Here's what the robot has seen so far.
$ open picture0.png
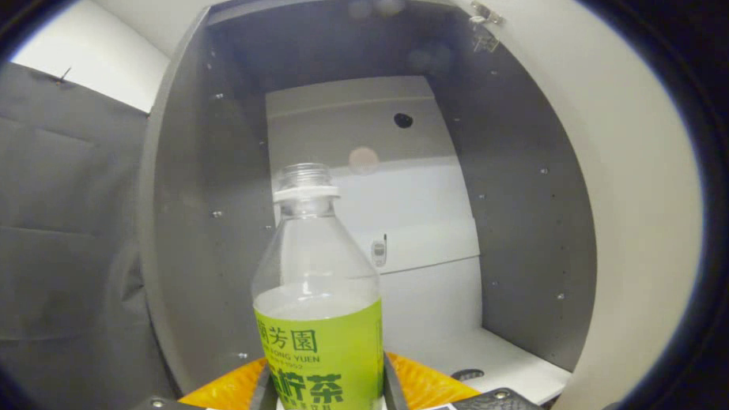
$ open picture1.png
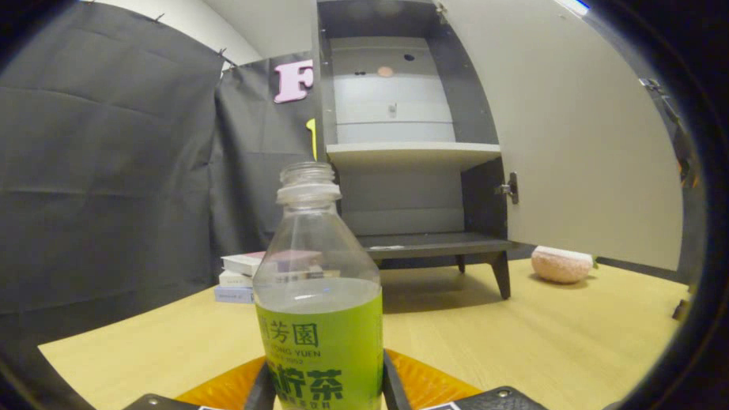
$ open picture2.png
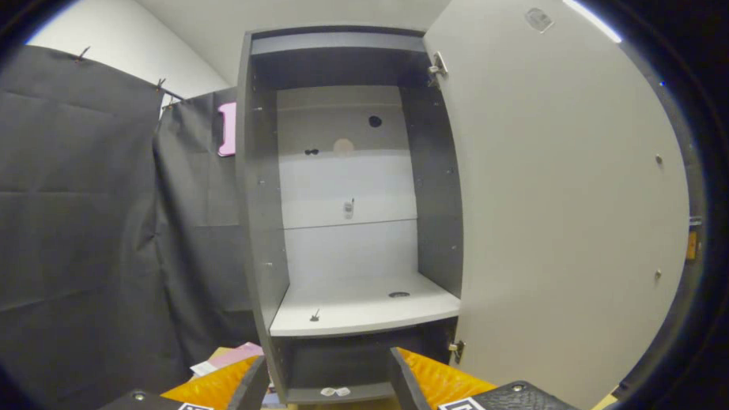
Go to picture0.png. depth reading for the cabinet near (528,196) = 28.8cm
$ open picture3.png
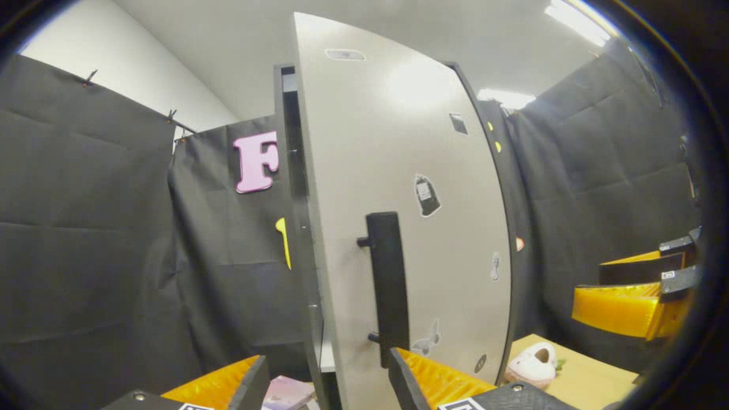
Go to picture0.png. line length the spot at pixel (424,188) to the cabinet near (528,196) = 21.1cm
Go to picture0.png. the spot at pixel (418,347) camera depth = 37.5cm
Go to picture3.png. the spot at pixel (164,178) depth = 98.7cm
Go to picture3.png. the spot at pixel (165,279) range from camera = 78.1cm
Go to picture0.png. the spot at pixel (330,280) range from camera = 9.8cm
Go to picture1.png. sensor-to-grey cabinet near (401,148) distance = 44.0cm
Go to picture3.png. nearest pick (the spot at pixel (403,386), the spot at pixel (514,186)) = the spot at pixel (403,386)
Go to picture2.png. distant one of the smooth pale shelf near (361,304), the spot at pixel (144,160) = the spot at pixel (144,160)
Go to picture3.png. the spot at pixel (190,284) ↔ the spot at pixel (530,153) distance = 177.4cm
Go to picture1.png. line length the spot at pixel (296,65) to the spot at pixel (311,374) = 166.4cm
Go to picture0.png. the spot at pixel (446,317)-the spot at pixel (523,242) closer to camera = the spot at pixel (523,242)
